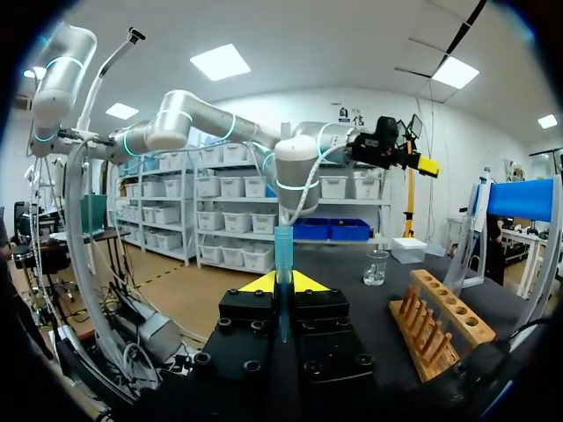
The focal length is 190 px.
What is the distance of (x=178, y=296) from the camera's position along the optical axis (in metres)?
1.459

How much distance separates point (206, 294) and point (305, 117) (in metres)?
2.527

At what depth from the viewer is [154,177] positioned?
9.455ft

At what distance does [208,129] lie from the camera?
55.6 cm

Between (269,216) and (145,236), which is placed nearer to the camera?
(269,216)

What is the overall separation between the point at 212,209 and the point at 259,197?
103.6cm

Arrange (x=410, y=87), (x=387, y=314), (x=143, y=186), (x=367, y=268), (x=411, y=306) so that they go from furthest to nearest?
(x=143, y=186)
(x=410, y=87)
(x=367, y=268)
(x=387, y=314)
(x=411, y=306)

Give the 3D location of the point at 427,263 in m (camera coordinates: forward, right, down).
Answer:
(0.493, 0.508, 0.206)

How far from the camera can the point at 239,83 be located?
2.245 metres

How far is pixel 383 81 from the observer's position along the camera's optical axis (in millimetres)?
1904

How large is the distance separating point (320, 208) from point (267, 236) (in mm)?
826

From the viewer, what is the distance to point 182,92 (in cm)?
42.4

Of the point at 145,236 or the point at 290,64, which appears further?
the point at 145,236

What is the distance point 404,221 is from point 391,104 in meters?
1.718

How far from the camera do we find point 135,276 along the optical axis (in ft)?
5.302

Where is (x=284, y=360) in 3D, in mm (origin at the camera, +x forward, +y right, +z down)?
(194, -1, 217)

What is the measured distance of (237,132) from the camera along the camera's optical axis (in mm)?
608

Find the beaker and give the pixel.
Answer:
(377, 266)
